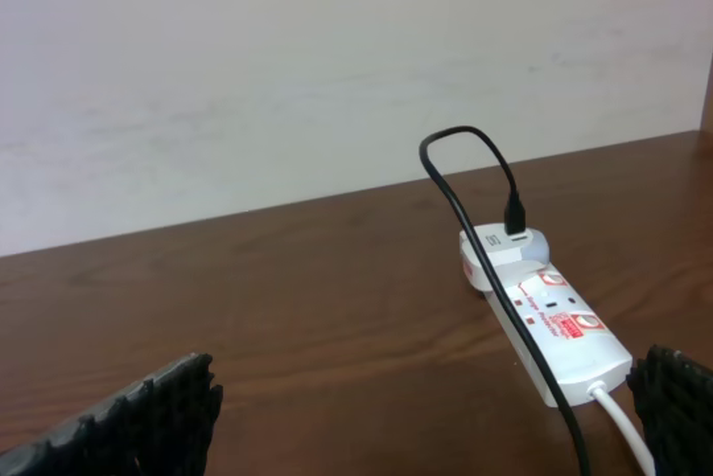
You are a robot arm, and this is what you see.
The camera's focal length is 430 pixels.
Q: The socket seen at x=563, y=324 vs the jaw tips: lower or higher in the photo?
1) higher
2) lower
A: 1
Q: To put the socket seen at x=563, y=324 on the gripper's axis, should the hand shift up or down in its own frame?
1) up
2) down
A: 2
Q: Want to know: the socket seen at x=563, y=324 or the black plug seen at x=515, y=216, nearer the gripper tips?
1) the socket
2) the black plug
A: 1
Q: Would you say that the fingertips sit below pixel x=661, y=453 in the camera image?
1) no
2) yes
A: 1
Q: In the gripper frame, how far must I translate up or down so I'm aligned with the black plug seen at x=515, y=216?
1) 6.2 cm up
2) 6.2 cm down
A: 2
